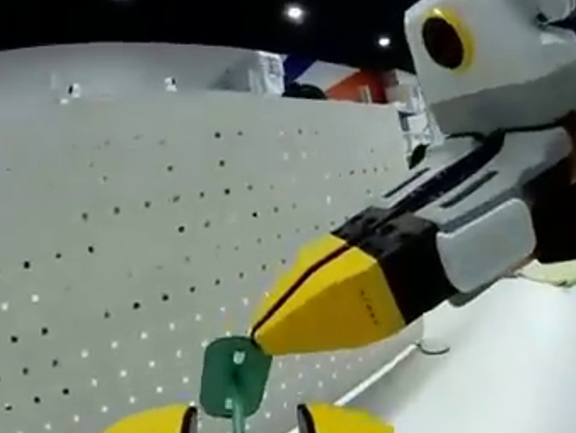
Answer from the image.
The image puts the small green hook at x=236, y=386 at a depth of 12.2 cm.
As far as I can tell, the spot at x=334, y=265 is 11.6 cm from the camera.
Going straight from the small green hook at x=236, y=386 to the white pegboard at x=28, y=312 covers 18.6 cm.
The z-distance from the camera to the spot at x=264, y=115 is 35.4 cm.
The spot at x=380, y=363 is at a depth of 46.8 cm.
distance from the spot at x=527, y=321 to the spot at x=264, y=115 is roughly 54.3 cm
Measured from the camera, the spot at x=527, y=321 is 50.6 cm away.
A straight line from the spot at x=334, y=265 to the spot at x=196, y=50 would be 346.6 cm long.
